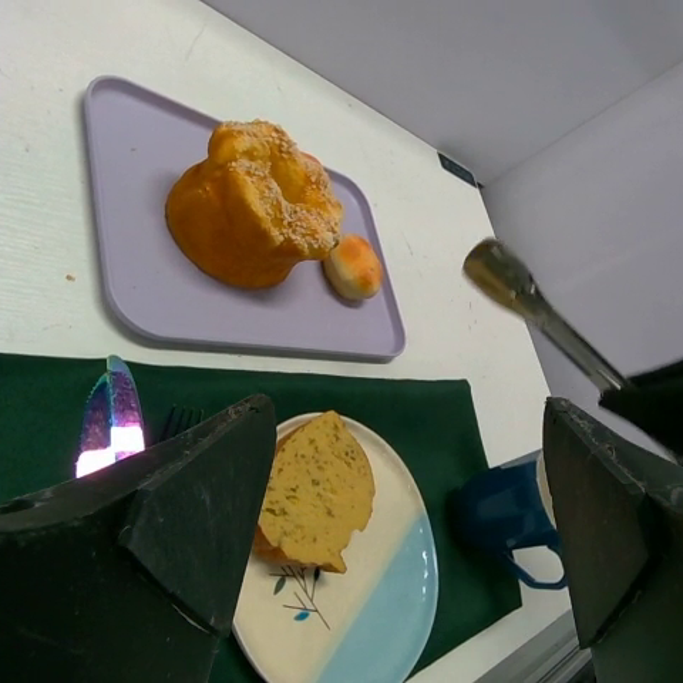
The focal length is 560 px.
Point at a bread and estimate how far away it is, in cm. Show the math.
Location: (318, 501)
Endpoints: (303, 565), (339, 419)
Apparent size = √((339 - 303)² + (565 - 419)²) = 150 px
Real size ≈ 11.0 cm
Depth = focal length · real size / apparent size = 560 · 11.0 / 150 = 41.1 cm
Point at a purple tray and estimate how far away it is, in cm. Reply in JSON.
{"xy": [147, 138], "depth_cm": 44.2}
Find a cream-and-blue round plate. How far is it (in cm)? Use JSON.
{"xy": [309, 626], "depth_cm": 37.1}
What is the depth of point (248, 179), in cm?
39.7
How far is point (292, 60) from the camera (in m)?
0.663
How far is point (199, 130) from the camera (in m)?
0.492
